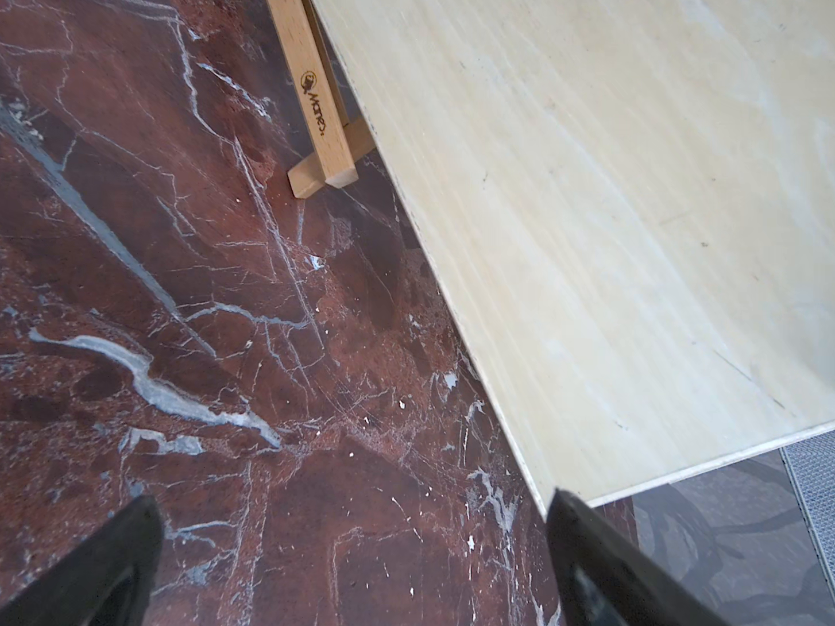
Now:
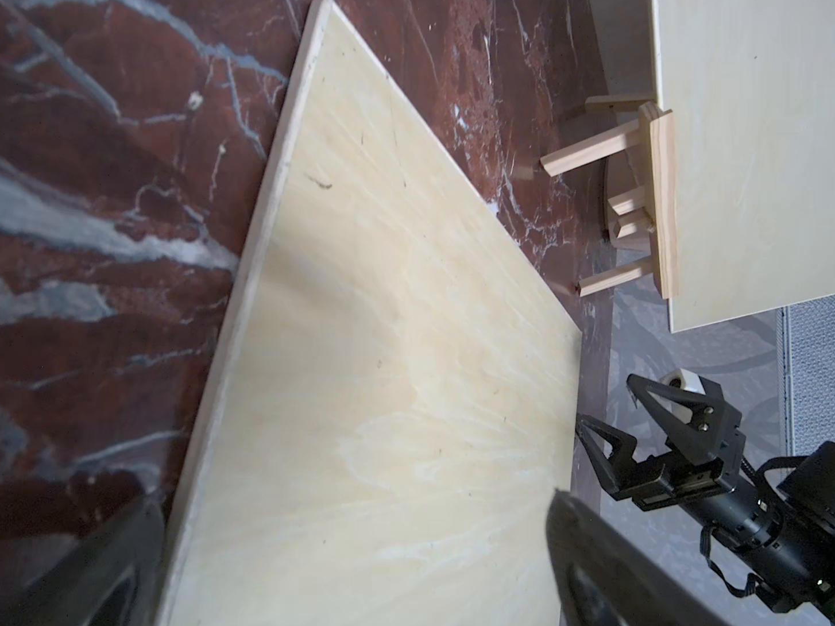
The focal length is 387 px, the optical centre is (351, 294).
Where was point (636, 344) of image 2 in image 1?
[662, 501]
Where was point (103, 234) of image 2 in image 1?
[203, 412]
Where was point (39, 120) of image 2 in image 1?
[186, 364]
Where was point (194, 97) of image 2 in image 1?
[248, 342]
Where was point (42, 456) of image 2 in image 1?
[166, 524]
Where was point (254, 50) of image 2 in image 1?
[279, 314]
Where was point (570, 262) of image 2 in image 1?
hidden
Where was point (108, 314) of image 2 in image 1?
[201, 452]
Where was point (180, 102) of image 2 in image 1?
[242, 346]
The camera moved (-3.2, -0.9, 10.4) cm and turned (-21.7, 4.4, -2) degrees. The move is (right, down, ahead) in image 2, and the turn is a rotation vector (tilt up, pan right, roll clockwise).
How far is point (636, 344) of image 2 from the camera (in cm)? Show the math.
Same point in image 1: (662, 501)
Lens distortion: small, but non-square pixels can throw off triangulation
Depth ≈ 71.4 cm
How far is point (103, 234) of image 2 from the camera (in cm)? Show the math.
Same point in image 1: (203, 412)
Lens distortion: small
Corrected for the turn = (203, 412) rotated by (21.7, -4.4, 2) degrees = (173, 257)
Disparity in x = 173 - 103 = 70 px
Pixels from centre = 173 - 351 = -178 px
Depth = (focal length * move right - pixels from centre * move ahead) / disparity = (387 * (-3.2) - (-178) * 10.4) / 70 = (-1238.4 - (-1851.2)) / 70 = 612.8 / 70 = 8.8 cm
